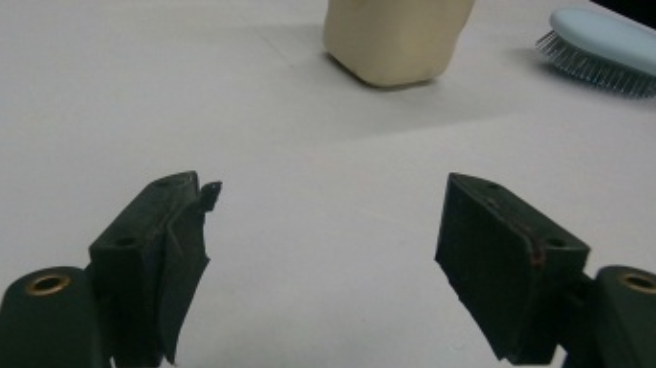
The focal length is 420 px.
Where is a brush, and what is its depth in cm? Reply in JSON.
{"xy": [607, 52], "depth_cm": 34.4}
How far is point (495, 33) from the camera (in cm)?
44.0
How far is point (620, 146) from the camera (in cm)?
29.8
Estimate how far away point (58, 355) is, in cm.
5.9
